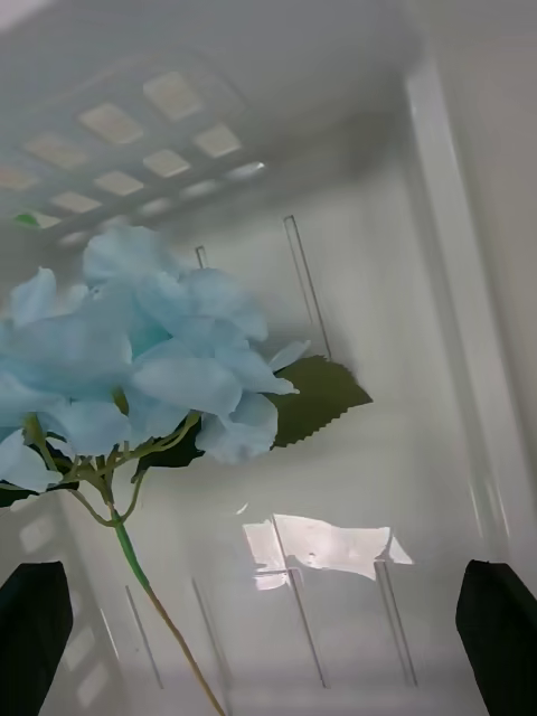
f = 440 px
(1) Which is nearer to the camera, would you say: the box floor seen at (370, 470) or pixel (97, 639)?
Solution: The box floor seen at (370, 470).
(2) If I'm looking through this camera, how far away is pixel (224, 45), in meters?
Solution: 0.13 m.
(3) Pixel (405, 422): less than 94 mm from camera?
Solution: Nope.
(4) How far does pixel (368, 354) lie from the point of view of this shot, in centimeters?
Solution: 21 cm.
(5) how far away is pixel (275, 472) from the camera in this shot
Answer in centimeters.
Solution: 24 cm.
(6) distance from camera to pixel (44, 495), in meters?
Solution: 0.27 m.
